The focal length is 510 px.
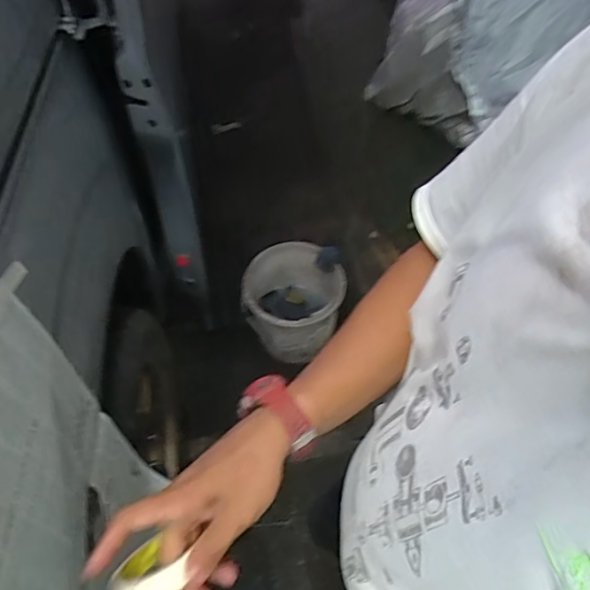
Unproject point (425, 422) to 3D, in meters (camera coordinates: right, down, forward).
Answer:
(0.091, 0.089, 0.359)

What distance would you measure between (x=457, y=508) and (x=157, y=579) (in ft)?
0.809

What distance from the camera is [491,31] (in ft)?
6.527

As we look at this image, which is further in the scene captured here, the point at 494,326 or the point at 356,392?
the point at 356,392

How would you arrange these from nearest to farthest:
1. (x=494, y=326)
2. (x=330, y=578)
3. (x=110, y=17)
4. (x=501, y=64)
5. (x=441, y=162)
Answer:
1. (x=494, y=326)
2. (x=110, y=17)
3. (x=330, y=578)
4. (x=501, y=64)
5. (x=441, y=162)

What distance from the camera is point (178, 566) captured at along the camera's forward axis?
0.402 meters

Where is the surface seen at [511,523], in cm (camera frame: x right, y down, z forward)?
(10.3, 10.9, 24.5)

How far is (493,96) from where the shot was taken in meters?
2.014

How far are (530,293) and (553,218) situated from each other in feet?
0.133

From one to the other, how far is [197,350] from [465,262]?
3.538ft

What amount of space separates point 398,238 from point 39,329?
1.613 m

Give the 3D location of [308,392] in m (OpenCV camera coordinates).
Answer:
(0.012, 0.083, 0.438)

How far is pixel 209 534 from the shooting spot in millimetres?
395

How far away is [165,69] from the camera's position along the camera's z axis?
1.125 meters

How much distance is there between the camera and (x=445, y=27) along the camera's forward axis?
2245 mm

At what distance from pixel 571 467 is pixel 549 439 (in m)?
0.017

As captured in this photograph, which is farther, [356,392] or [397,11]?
[397,11]

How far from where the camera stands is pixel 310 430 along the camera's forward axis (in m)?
0.434

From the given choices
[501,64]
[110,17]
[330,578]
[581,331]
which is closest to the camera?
[581,331]

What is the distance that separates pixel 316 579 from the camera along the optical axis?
1289mm

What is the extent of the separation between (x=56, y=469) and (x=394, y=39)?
241.0 cm

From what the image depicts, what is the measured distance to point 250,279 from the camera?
1.502 m

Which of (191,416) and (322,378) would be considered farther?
(191,416)
